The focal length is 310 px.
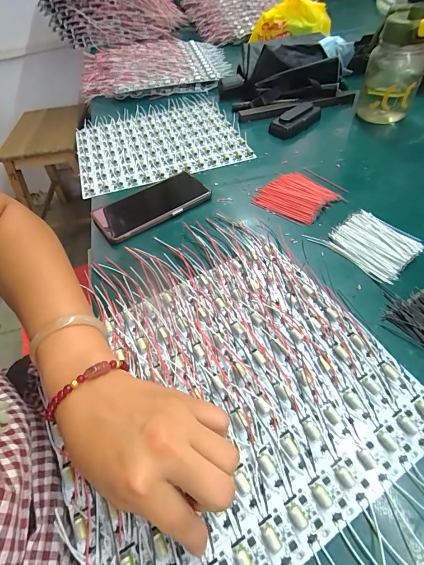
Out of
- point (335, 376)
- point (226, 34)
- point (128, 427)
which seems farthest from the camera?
point (226, 34)

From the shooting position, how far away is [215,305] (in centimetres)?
33.0

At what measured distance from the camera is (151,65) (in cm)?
71.9

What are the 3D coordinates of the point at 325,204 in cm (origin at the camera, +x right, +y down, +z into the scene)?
(15.3, -10.7, 41.3)

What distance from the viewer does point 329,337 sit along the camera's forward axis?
307 millimetres

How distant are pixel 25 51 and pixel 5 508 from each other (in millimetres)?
1416

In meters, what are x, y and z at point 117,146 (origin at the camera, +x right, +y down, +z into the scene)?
(-0.177, -0.257, 0.552)

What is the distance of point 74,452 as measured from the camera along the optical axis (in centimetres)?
21.0

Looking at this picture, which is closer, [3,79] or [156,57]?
[156,57]

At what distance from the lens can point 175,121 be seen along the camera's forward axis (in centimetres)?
59.5

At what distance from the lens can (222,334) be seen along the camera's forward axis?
0.312 m

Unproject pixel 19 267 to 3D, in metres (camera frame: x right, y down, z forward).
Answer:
(-0.177, -0.015, 0.277)

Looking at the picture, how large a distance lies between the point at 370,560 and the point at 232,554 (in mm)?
90

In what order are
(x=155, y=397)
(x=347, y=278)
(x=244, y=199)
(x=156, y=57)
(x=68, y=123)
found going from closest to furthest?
(x=155, y=397), (x=347, y=278), (x=244, y=199), (x=156, y=57), (x=68, y=123)

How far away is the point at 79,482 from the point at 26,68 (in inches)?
55.06

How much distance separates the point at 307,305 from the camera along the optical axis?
1.075ft

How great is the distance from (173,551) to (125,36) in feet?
4.013

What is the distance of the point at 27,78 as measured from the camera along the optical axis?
1.100 meters

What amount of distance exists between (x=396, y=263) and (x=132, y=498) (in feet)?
1.089

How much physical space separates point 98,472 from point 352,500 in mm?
179

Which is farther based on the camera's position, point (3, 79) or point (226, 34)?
point (3, 79)

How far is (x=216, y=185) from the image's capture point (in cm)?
46.8

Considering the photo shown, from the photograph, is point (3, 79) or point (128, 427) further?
point (3, 79)
